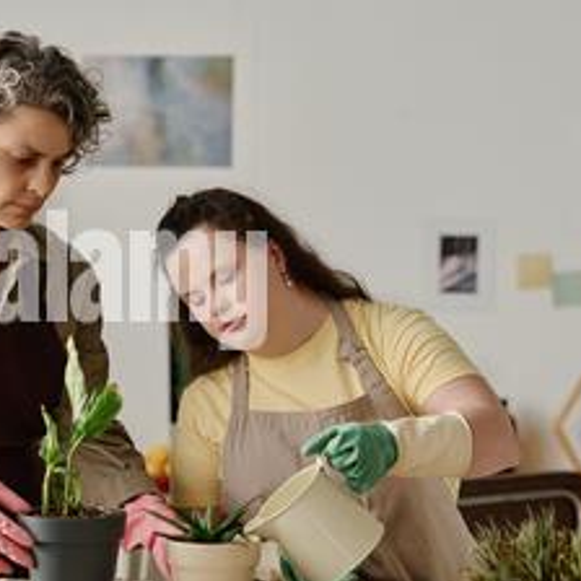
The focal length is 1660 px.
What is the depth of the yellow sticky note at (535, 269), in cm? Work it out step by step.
Edge pixels: (516, 271), (553, 271)
Real size ≈ 11.6 cm
Size in pixels = 553 - 516 = 37 px
Depth = focal length · real size / size in pixels = 1660 · 11.6 / 37 = 520.4 cm
